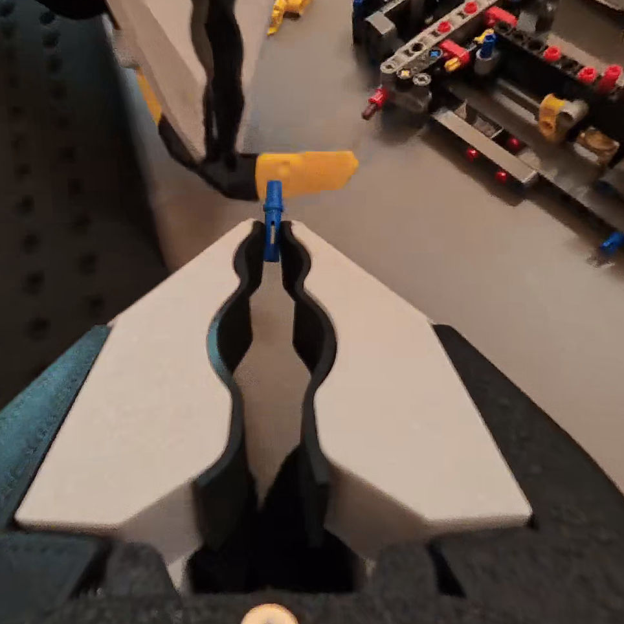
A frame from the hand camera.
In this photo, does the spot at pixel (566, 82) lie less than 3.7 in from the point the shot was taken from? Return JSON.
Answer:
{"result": false}
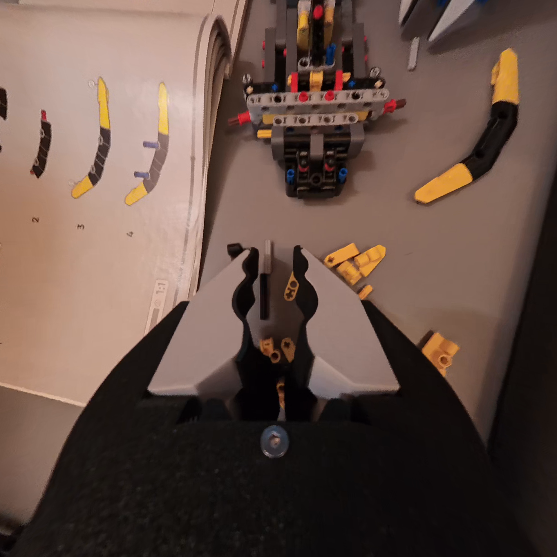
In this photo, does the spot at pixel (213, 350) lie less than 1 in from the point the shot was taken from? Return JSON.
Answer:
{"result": false}
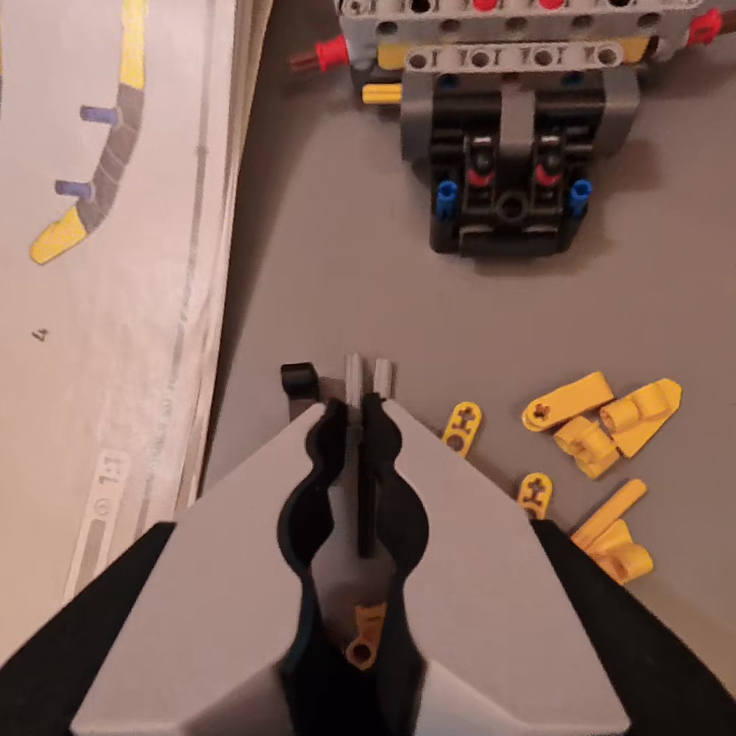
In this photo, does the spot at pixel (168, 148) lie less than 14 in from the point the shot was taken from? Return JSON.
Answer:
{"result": true}
